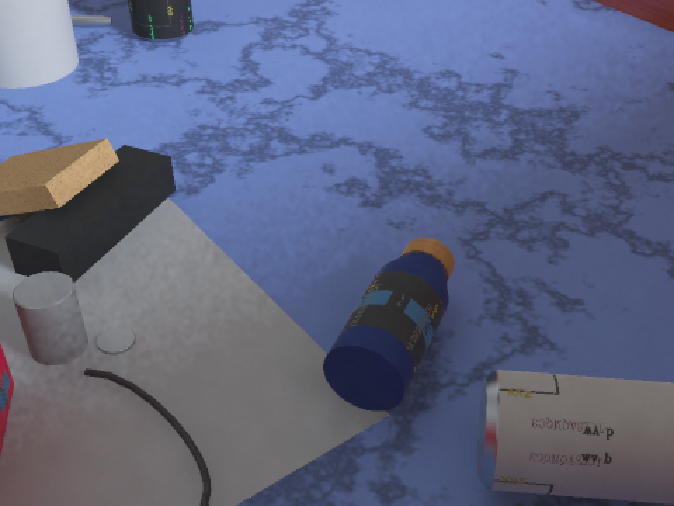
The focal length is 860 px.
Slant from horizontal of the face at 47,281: 0°
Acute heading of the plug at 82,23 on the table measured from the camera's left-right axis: 1°
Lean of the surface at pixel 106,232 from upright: 0°
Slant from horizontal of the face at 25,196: 89°
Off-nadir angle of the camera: 52°
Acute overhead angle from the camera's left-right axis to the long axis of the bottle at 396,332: 67°
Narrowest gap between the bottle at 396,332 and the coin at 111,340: 10.9 cm
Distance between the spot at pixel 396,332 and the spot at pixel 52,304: 16.8 cm
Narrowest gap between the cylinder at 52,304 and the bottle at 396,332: 13.0 cm
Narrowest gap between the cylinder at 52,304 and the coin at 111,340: 0.4 cm
